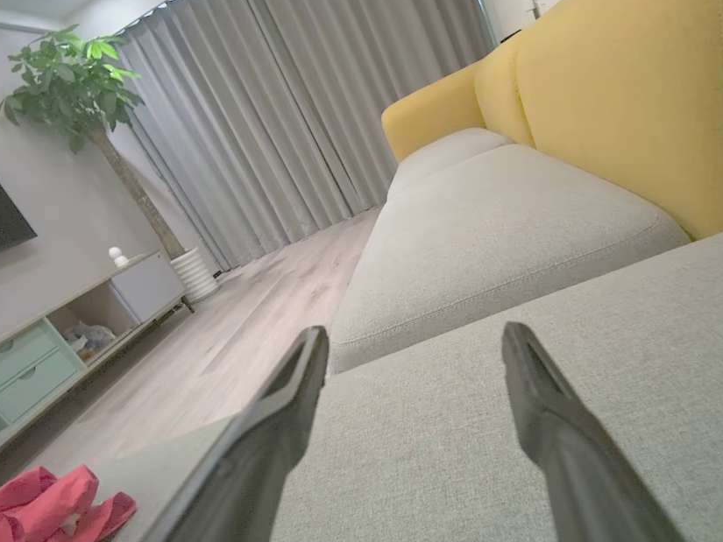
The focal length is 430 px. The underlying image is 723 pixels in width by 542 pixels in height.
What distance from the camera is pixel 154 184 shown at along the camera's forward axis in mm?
3913

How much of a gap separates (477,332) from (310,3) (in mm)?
3620

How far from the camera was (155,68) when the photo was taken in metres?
3.728

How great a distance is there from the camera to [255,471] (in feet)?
0.231

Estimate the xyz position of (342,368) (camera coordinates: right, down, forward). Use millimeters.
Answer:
(-29, 151, 669)

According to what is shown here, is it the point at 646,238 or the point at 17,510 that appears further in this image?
the point at 646,238

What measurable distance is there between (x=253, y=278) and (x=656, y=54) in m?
3.090

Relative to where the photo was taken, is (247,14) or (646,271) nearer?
(646,271)

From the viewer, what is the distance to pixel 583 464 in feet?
0.208

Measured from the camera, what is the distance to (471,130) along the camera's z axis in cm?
238.7

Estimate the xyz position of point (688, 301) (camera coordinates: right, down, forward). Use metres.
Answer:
(0.256, 0.023, 0.310)

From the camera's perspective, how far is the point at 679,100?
511 millimetres

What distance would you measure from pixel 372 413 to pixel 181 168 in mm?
4039

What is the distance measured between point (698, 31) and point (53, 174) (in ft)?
11.582

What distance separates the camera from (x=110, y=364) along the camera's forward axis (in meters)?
2.890

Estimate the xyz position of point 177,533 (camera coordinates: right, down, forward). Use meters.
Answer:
(-0.027, 0.038, 0.063)

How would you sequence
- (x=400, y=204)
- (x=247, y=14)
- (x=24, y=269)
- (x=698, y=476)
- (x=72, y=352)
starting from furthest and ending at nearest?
(x=247, y=14), (x=24, y=269), (x=72, y=352), (x=400, y=204), (x=698, y=476)

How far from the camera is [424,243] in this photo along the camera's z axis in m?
0.804

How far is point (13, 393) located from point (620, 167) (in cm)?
241.7

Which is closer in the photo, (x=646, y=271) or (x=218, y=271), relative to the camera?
(x=646, y=271)

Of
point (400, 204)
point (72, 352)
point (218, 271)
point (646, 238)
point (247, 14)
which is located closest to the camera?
point (646, 238)

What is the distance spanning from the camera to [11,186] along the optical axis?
2.754 meters

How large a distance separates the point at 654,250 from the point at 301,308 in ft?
5.601
